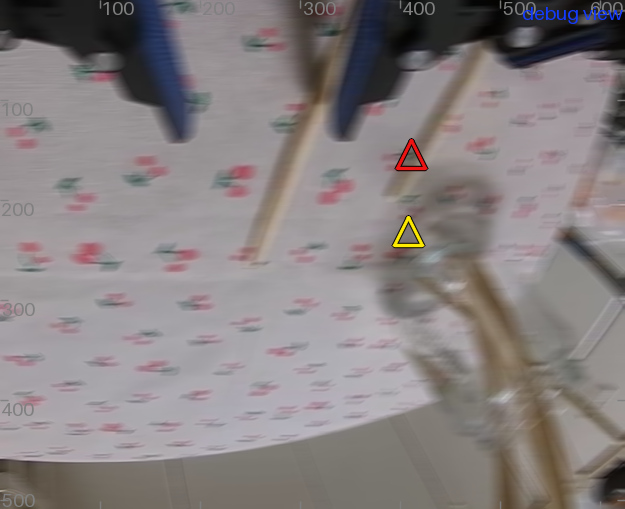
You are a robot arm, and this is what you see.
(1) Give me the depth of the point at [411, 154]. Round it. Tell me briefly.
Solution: Around 17 centimetres.
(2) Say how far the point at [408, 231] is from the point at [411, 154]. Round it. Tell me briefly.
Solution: Estimated: 5 centimetres.
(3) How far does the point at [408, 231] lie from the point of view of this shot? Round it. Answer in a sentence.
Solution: That's 20 centimetres.
